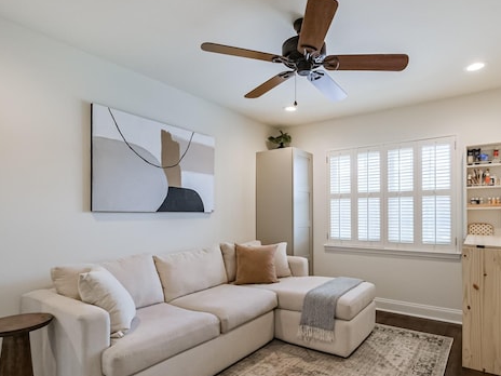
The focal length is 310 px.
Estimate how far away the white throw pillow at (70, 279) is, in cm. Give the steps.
Edges: (51, 268), (94, 268)
Real size ≈ 29.9 cm
Size in pixels = 94 − 51 = 43 px
Distance = focal length × real size / size in pixels = 310 × 29.9 / 43 = 215.6 cm
